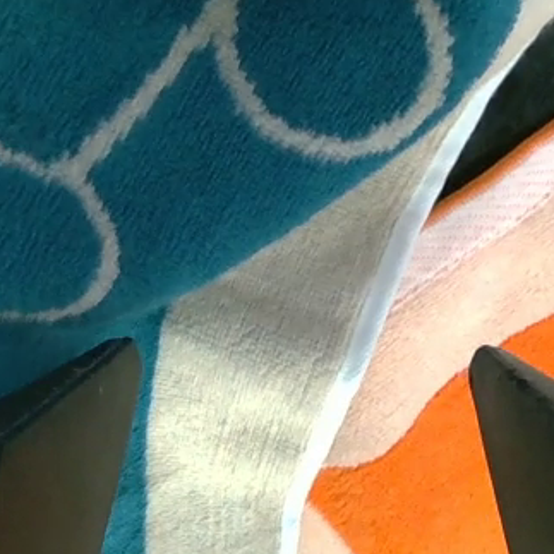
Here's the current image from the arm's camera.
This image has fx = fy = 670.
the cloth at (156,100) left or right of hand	left
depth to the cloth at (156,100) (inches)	5
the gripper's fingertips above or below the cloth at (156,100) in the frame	below
